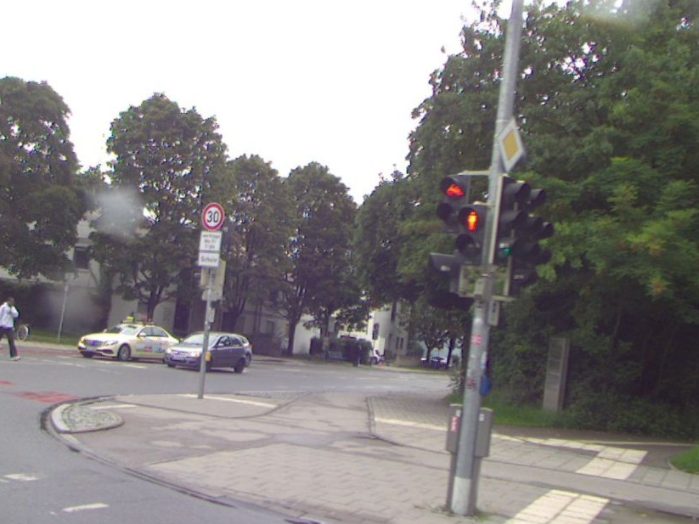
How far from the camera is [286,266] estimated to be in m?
52.4

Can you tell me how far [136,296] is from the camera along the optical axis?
142 feet

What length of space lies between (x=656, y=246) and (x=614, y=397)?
4.73 meters

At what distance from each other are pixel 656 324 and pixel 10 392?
17.5 m

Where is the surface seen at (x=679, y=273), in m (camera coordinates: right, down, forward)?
(6.60, 0.26, 17.88)

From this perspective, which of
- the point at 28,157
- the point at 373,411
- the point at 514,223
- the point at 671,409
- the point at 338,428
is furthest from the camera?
the point at 28,157

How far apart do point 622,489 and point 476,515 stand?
12.8 ft

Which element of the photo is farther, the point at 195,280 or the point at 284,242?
the point at 284,242

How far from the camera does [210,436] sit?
1210 centimetres

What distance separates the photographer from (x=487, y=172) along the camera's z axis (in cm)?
907

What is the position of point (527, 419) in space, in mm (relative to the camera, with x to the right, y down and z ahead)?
(4200, 3629, 20340)

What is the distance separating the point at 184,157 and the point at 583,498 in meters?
36.0

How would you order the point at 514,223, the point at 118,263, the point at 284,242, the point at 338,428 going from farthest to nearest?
the point at 284,242 > the point at 118,263 > the point at 338,428 > the point at 514,223

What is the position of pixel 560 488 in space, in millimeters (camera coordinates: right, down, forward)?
(2717, 2844, 11054)

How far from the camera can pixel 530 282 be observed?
343 inches

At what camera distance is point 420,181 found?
87.1ft

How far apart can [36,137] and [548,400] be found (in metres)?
28.0

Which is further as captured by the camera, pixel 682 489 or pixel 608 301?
pixel 608 301

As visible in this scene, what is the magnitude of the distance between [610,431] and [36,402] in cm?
1291

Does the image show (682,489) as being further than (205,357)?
No

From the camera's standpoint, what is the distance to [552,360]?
69.0 ft

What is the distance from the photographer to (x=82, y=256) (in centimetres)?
5134

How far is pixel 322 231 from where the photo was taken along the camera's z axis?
190 ft
